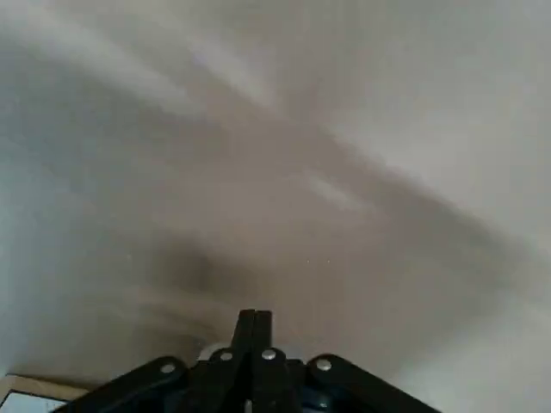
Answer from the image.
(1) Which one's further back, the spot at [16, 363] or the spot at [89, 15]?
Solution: the spot at [16, 363]
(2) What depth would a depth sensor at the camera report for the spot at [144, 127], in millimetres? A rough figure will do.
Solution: 146 millimeters
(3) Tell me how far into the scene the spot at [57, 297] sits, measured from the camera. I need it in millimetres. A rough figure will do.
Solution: 222 millimeters
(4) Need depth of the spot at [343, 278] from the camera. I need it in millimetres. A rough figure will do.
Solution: 201 millimeters
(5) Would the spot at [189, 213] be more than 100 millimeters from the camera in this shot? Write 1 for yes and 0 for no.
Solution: 1
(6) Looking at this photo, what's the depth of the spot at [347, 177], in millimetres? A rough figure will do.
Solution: 158 millimeters
